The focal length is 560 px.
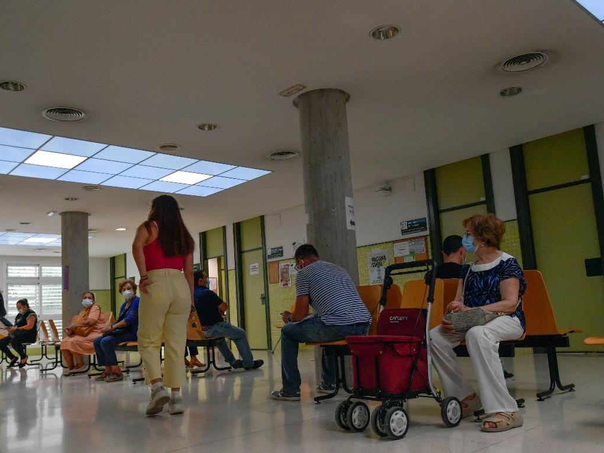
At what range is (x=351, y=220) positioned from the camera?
5.79 m

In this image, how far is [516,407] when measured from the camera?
3.17 metres

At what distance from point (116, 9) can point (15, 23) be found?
850mm

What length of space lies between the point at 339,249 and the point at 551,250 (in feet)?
14.5

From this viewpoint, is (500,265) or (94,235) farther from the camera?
(94,235)

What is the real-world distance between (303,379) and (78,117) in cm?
401

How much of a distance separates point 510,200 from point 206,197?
586 centimetres

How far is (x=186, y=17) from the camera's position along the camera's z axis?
4514mm

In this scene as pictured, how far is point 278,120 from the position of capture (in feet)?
23.2

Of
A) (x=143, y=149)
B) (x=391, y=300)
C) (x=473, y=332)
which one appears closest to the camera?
(x=473, y=332)

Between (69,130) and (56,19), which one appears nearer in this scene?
(56,19)

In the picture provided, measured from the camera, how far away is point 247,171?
9597 mm

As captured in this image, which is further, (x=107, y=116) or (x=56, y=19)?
(x=107, y=116)

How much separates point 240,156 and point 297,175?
5.18 ft

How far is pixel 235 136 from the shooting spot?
7.63 metres

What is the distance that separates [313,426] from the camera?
3.56 meters

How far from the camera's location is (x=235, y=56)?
5256 millimetres

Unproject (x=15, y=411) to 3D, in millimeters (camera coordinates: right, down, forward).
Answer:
(-2517, 1625, 4855)

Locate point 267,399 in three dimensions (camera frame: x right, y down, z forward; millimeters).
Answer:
(-301, 1493, 4830)

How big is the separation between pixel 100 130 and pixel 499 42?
4.82 m

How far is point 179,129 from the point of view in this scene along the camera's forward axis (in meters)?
7.24

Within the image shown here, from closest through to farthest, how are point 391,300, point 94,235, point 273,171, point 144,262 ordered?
point 144,262
point 391,300
point 273,171
point 94,235

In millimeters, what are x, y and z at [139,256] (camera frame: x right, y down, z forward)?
(-1196, 218, 4078)
